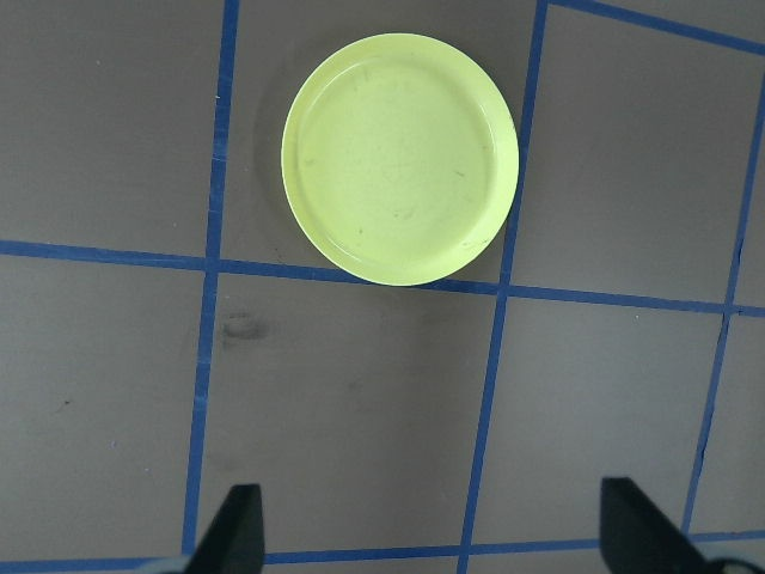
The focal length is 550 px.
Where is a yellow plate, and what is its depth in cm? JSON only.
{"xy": [399, 144], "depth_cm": 42.7}
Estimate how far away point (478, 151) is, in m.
0.442
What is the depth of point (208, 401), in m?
0.425
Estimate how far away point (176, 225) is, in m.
0.400
